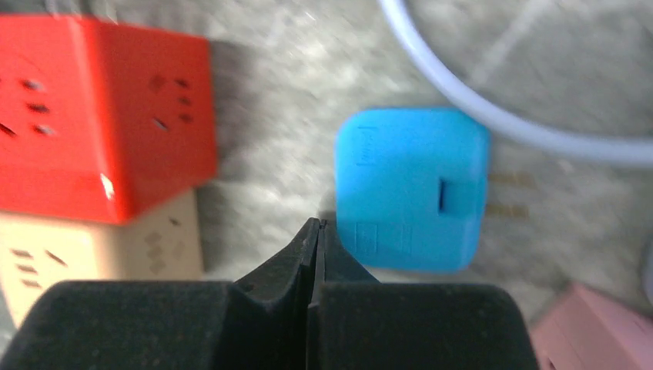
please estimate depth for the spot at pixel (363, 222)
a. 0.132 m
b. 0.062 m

a

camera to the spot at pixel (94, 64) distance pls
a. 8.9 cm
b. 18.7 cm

a

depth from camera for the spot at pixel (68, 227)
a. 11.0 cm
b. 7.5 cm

a

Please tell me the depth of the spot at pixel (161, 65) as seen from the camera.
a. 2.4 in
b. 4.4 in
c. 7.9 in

b

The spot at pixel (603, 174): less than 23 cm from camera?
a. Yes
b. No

a

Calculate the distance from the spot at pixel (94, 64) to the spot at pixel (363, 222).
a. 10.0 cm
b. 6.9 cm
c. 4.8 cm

a

